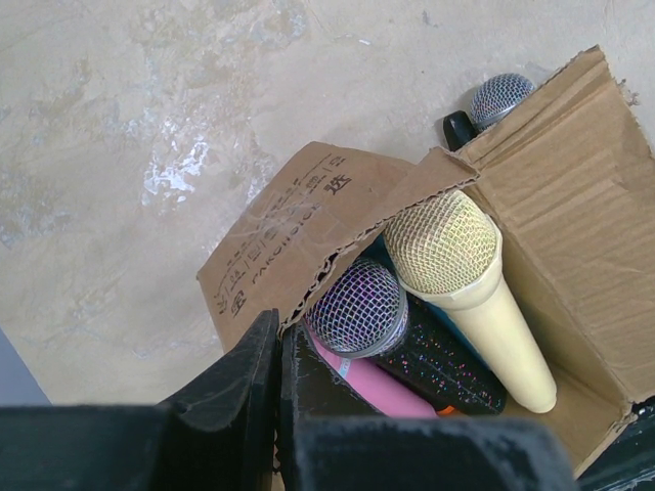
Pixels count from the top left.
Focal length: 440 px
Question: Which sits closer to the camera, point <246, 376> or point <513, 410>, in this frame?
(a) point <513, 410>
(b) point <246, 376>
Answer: b

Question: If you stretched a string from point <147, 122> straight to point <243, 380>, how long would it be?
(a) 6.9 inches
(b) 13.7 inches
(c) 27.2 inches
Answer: b

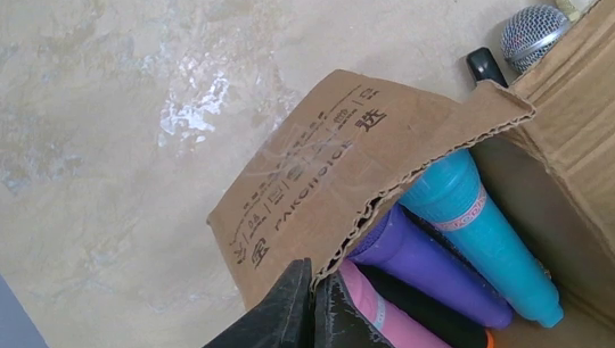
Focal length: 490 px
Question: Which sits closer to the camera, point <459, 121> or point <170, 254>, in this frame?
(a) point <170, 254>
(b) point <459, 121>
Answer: b

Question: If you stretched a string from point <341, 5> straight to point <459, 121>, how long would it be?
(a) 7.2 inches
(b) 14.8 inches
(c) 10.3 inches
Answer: c

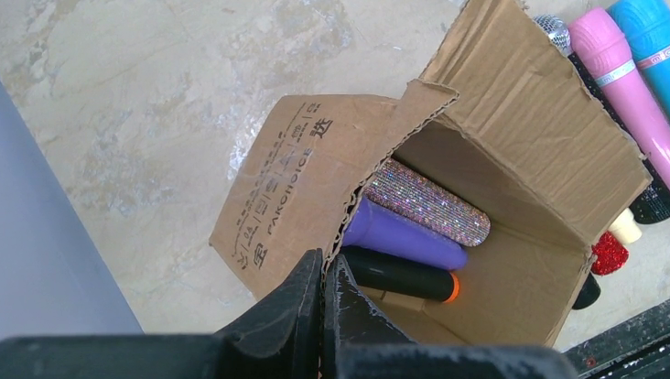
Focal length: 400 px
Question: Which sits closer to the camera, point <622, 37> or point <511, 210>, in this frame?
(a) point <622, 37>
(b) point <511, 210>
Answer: b

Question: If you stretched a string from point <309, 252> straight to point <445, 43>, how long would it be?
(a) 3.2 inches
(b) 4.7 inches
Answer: b

